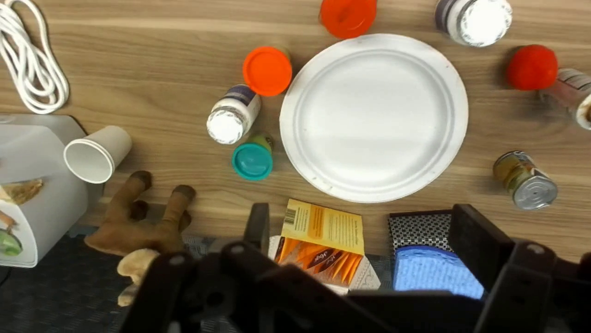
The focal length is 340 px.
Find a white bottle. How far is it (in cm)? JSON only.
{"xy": [234, 111], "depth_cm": 35.4}
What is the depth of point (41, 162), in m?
0.411
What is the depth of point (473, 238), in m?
0.139
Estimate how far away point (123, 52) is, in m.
0.417
